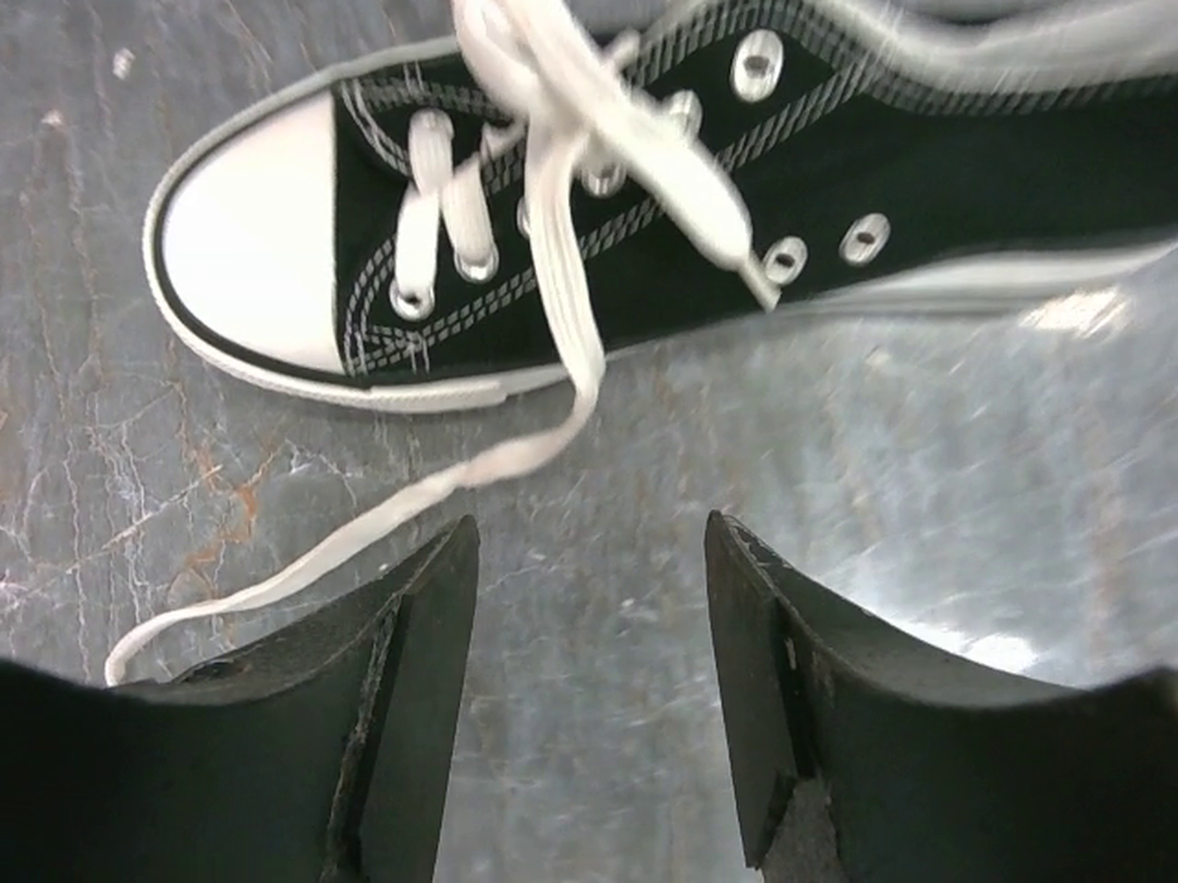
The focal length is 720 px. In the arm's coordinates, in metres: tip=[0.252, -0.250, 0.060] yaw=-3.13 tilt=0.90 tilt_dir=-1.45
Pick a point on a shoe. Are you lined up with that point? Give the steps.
Shoe: at (923, 164)
Going straight down, the gripper lands at: (620, 513)
Offset right in the image: about 0.068 m
Offset up in the image: about 0.074 m
Image right, in the arm's axes = (cos(yaw), sin(yaw)) = (cos(-3.13), sin(-3.13)) = (-1.000, -0.012)
Image up, in the arm's axes = (-sin(yaw), cos(yaw)) = (0.012, -1.000)
Move = offset right * image right + offset up * image up = 0.068 * (-1.000, -0.012) + 0.074 * (0.012, -1.000) = (-0.067, -0.075) m
Goal = tip + move = (0.252, -0.250) + (-0.067, -0.075) = (0.185, -0.325) m
Distance to move = sqrt((-0.067)^2 + (-0.075)^2) = 0.101 m
Lined up (within 0.02 m)? 0.101 >= 0.02, so no
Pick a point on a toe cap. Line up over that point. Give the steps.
Toe cap: at (247, 225)
Going straight down, the gripper lands at: (620, 513)
Offset right in the image: about -0.080 m
Offset up in the image: about 0.070 m
Image right, in the arm's axes = (cos(yaw), sin(yaw)) = (cos(-3.13), sin(-3.13)) = (-1.000, -0.012)
Image up, in the arm's axes = (-sin(yaw), cos(yaw)) = (0.012, -1.000)
Move = offset right * image right + offset up * image up = -0.080 * (-1.000, -0.012) + 0.070 * (0.012, -1.000) = (0.081, -0.069) m
Goal = tip + move = (0.252, -0.250) + (0.081, -0.069) = (0.333, -0.319) m
Distance to move = sqrt(0.081^2 + (-0.069)^2) = 0.106 m
Lined up before the move (within 0.02 m)? 0.106 >= 0.02, so no
